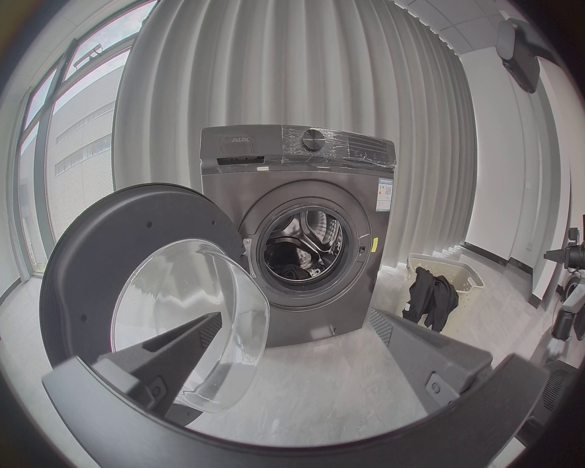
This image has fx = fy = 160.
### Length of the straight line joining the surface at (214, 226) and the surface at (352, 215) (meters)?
0.394 m

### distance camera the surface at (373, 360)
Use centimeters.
52.0 cm

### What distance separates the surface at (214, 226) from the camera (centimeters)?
27.7 cm

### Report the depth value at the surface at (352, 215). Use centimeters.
48.1 cm

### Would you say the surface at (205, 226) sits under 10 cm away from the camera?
no

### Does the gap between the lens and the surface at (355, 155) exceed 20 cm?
yes

